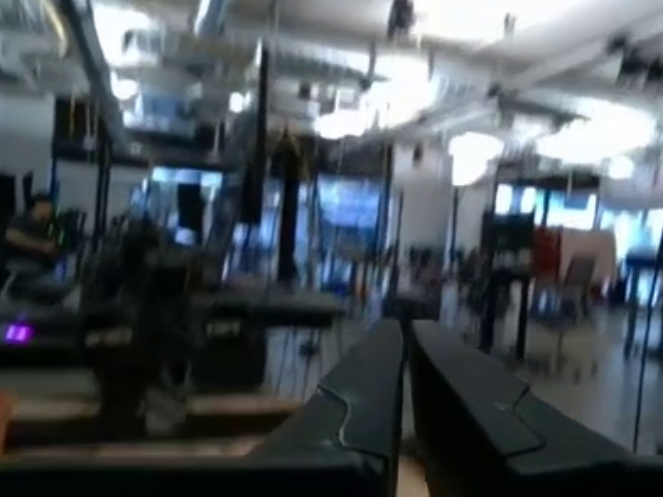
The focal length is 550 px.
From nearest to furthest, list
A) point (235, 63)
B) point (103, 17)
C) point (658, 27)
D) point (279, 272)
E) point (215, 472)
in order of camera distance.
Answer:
point (215, 472), point (279, 272), point (658, 27), point (103, 17), point (235, 63)

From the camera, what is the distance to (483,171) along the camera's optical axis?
5.092 m

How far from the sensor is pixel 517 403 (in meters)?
0.070

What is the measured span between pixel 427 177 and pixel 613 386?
2347mm

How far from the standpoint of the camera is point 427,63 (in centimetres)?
479.0

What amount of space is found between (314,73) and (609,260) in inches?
116.18

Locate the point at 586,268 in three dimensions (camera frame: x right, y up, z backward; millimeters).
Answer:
(2060, -164, -4386)

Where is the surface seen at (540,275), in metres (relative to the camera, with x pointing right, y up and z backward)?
(1.701, -0.220, -4.427)

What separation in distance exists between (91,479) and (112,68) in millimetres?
5263

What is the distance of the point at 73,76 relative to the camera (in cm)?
512.9

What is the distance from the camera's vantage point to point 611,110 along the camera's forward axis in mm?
4736

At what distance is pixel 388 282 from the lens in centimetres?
499.0

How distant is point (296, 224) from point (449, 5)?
9.714 ft

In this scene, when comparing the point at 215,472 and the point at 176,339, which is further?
the point at 176,339

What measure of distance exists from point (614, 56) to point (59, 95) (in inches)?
187.85

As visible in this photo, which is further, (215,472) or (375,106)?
(375,106)

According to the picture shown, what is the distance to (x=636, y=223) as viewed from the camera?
181.66 inches

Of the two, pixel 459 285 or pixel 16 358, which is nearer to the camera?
pixel 16 358

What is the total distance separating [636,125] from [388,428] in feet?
17.738

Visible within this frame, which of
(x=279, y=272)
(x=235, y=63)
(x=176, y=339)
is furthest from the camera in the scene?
(x=235, y=63)

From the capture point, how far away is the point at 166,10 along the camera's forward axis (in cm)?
429.2

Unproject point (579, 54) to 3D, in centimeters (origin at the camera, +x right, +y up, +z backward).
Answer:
(198.5, 155.2, -433.6)

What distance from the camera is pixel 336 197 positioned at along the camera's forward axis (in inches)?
198.22
